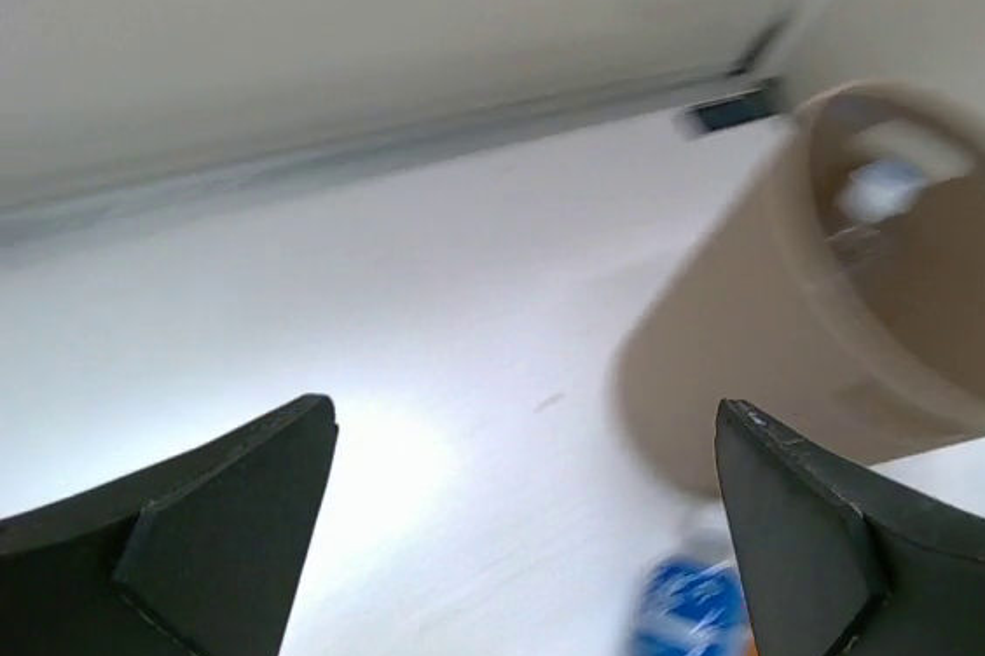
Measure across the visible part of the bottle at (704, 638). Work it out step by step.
True size ≈ 6.7 cm
Edges: (635, 619), (743, 649)
Apparent size = √((743 - 635)² + (649 - 619)²) = 112 px
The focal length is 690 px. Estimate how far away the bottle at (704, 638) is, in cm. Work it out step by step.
Depth = focal length · true size / apparent size = 690 · 6.7 / 112 = 41.3 cm
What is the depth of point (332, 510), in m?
0.415
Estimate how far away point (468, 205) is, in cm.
52.9
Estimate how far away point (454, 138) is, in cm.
55.1
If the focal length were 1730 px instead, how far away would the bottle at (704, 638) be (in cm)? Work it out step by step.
Depth = focal length · true size / apparent size = 1730 · 6.7 / 112 = 103.5 cm
